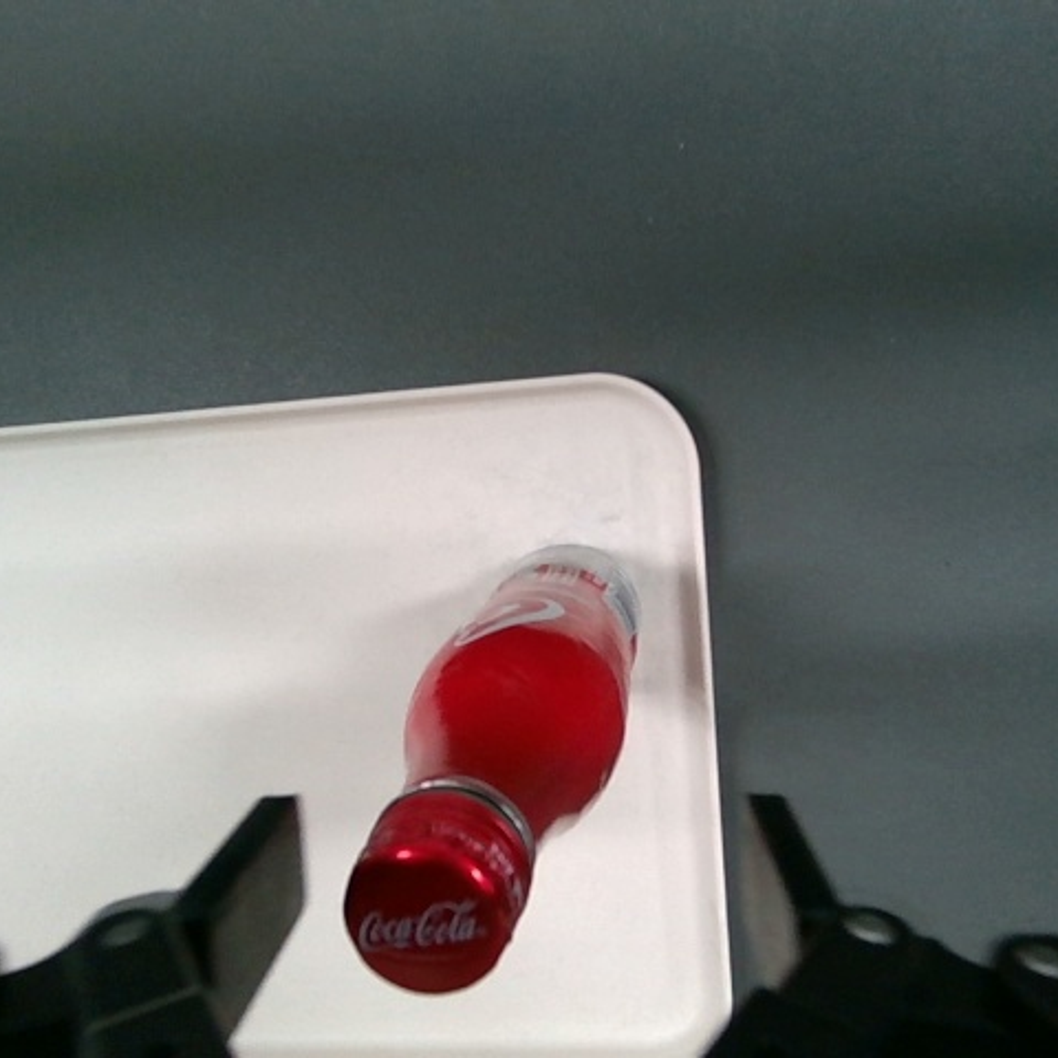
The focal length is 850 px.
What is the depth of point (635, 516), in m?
0.30
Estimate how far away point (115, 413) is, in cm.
31.4
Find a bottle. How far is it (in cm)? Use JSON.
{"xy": [514, 728], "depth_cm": 16.7}
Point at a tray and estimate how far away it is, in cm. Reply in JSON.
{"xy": [131, 627], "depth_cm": 32.4}
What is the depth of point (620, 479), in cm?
30.0
